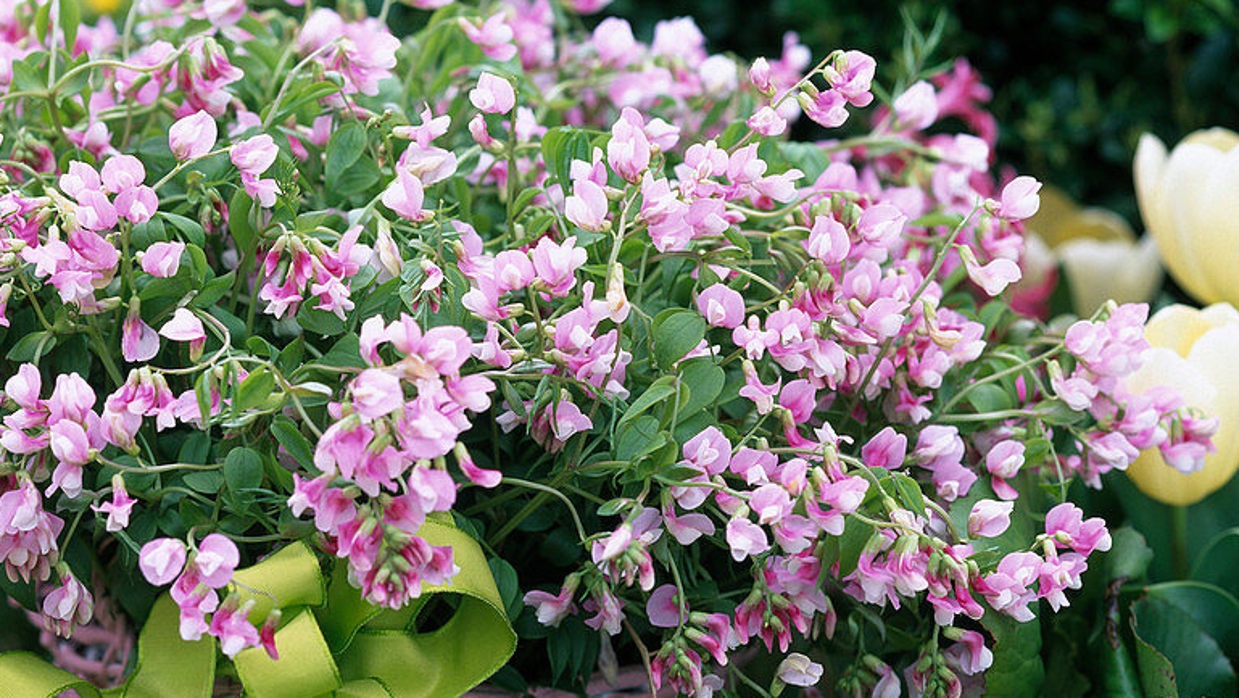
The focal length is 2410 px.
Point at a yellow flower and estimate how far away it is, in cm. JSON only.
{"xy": [1204, 390], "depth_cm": 77.3}
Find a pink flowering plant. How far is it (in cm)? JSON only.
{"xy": [430, 321], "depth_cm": 71.2}
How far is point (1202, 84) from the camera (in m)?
1.056
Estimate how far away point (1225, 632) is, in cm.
83.4
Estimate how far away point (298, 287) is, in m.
0.678
